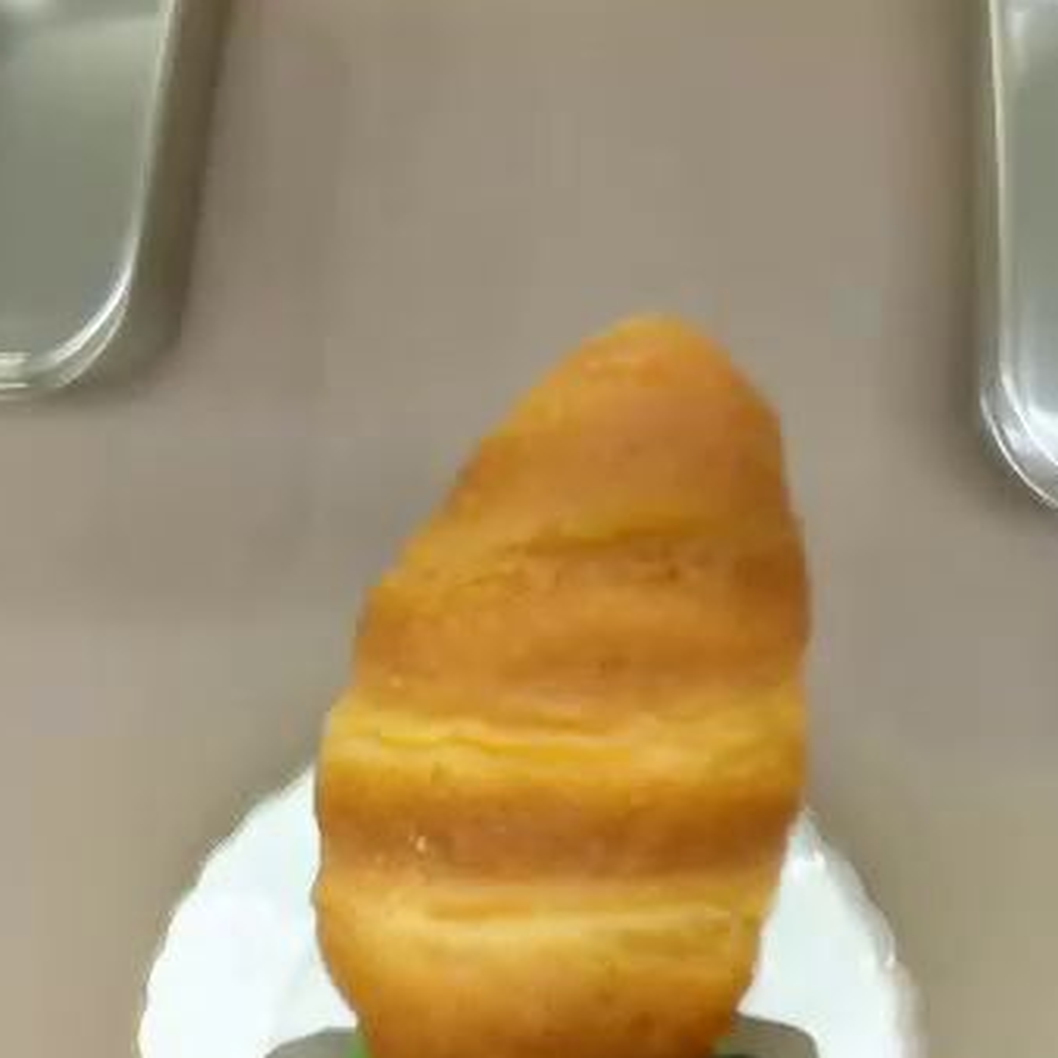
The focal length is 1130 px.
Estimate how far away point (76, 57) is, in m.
0.301
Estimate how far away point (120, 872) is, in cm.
32.3
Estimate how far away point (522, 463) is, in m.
0.109
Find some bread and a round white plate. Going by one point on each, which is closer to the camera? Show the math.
Bread: at (560, 744), depth ~ 10.4 cm
Round white plate: at (241, 987), depth ~ 30.7 cm
Compare the depths: 10.4 < 30.7
Closer: bread
